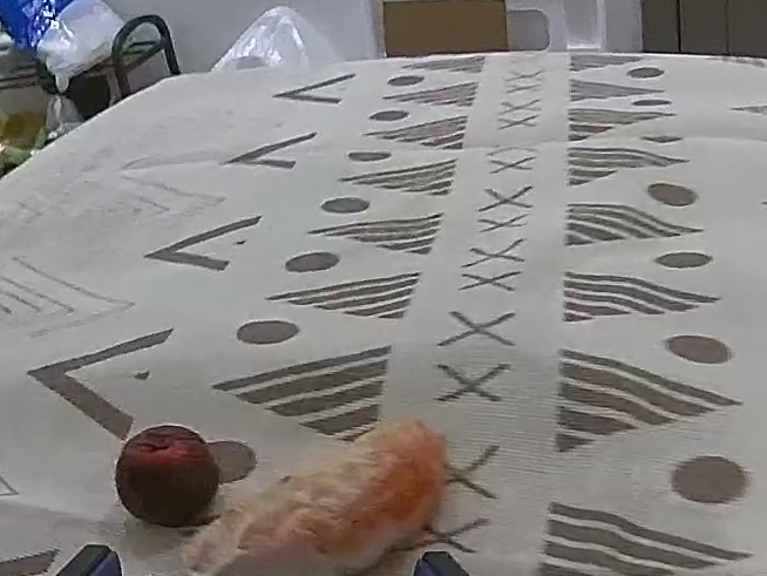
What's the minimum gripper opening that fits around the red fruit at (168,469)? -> 2.6 cm.
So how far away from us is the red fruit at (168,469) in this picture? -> 21.1 cm.
